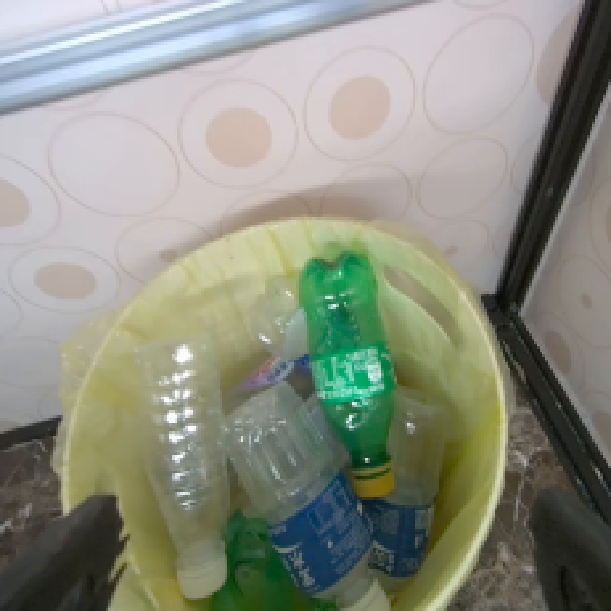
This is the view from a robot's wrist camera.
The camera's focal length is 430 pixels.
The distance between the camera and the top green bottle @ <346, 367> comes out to 29.3 cm.
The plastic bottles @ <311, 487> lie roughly 20.8 cm from the fingertips.
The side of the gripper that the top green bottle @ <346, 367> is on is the right.
